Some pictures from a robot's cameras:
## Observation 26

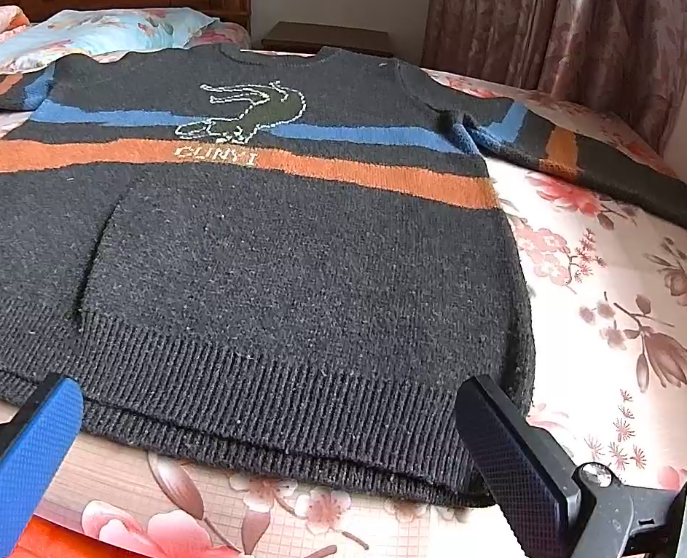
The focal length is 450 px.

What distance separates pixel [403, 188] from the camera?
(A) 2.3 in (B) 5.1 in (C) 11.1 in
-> (C) 11.1 in
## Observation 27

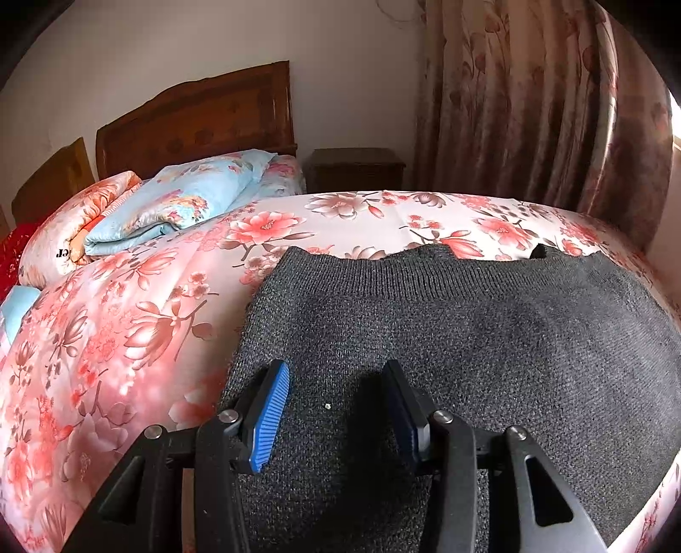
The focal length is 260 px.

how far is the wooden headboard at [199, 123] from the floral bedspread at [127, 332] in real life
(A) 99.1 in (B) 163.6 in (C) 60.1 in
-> (C) 60.1 in
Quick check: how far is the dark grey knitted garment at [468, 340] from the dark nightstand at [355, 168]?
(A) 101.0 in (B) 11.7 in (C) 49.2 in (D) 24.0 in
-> (C) 49.2 in
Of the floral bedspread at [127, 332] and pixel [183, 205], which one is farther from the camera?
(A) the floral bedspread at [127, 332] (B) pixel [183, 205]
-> (B) pixel [183, 205]
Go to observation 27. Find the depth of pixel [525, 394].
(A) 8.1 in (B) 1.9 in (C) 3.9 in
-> (C) 3.9 in
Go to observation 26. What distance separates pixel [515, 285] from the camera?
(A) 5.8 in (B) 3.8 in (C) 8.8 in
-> (C) 8.8 in
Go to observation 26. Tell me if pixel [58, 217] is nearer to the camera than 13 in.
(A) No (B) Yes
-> (B) Yes
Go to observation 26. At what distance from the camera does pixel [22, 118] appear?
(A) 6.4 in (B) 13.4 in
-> (B) 13.4 in
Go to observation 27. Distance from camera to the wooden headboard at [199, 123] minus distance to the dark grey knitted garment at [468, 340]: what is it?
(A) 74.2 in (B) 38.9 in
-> (B) 38.9 in
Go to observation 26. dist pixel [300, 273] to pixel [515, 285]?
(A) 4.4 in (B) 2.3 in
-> (A) 4.4 in
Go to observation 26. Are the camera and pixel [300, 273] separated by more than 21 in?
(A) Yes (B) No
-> (B) No
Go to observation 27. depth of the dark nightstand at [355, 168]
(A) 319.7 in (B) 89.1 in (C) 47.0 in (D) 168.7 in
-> (C) 47.0 in
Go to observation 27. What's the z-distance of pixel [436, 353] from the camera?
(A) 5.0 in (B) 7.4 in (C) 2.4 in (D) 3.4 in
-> (A) 5.0 in
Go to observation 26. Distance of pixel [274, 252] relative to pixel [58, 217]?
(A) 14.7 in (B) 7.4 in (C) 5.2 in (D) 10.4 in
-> (C) 5.2 in
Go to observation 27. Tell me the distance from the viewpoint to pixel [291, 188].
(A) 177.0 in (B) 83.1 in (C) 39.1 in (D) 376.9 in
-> (C) 39.1 in
